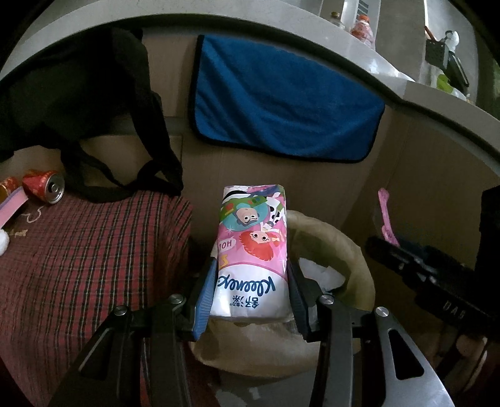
1. The pink Kleenex tissue pack stays put while the red checked cloth at <143, 229> is moved to it. Is that move closer to the camera or farther from the camera?
closer
2. In camera-relative terms, what left/right, up/down and forward/back movement carries the red checked cloth at <143, 229> to the position of the white tissue at <328, 279>? Measure in cm. Count right and down and forward as positive.
[26.4, 8.2, 4.5]
3. Moving the red checked cloth at <143, 229> horizontally to reach the pink Kleenex tissue pack: right or left?
right
4. Considering only width, is the pink Kleenex tissue pack narrow enough to pass between fingers opened to 2 centimetres?
no
